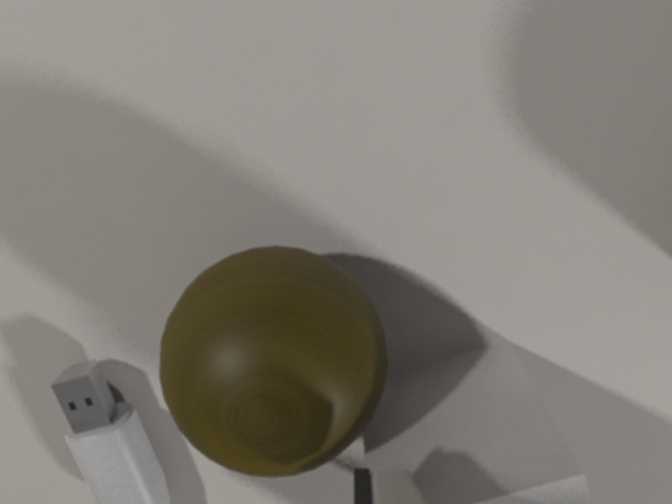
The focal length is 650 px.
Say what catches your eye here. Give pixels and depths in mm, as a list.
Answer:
- plug [111, 449]: 131 mm
- ball [273, 361]: 95 mm

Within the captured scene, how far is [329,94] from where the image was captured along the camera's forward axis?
0.394 feet

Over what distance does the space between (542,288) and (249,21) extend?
0.255 feet

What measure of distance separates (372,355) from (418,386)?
30 millimetres

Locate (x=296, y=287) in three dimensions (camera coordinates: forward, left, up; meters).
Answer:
(0.101, 0.006, -0.006)

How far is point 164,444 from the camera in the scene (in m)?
0.144

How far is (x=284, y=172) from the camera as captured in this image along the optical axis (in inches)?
4.91

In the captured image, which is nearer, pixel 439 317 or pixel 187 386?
pixel 187 386

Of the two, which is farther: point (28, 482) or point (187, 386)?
point (28, 482)

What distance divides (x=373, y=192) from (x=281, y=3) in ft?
0.127

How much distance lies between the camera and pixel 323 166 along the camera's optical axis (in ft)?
0.408

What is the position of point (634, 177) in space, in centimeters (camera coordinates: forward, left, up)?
(12.5, -5.8, 1.4)

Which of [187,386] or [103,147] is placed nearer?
[187,386]

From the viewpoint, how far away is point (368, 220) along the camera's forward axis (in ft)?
0.419

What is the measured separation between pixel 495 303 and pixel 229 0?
0.257ft

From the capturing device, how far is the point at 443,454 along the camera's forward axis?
10.9 centimetres

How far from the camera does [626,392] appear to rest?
14.0 centimetres

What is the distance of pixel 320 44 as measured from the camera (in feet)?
0.384
